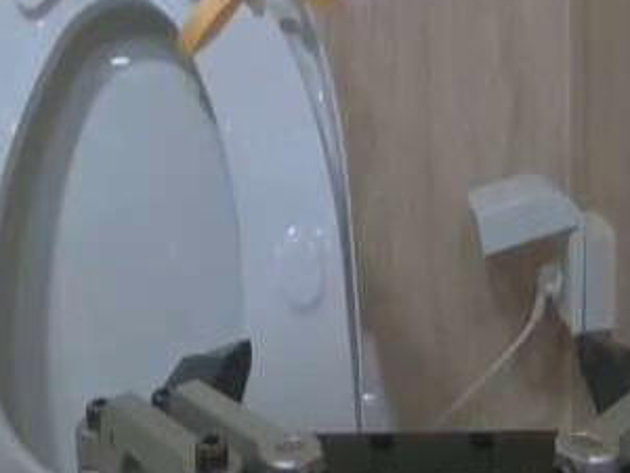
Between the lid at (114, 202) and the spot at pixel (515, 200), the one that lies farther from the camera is the spot at pixel (515, 200).
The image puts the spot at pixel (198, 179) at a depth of 24 inches.
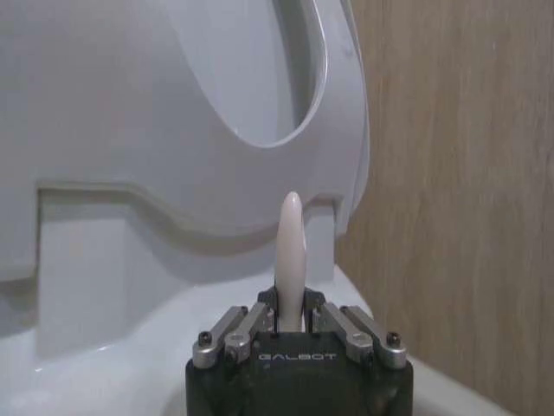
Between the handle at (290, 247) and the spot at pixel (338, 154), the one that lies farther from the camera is the spot at pixel (338, 154).
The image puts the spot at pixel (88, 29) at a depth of 7 inches.
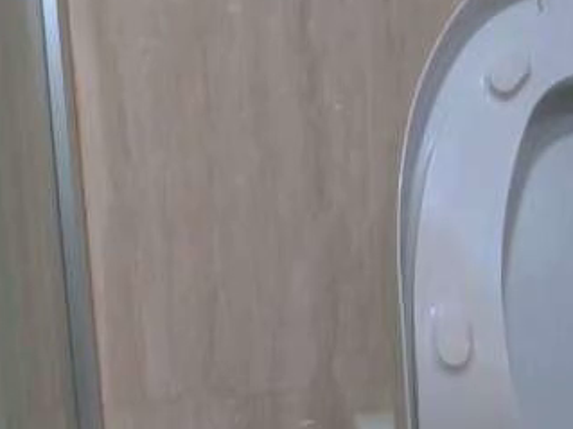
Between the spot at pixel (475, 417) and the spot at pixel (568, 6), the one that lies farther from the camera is the spot at pixel (568, 6).
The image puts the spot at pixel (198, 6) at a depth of 35 inches.
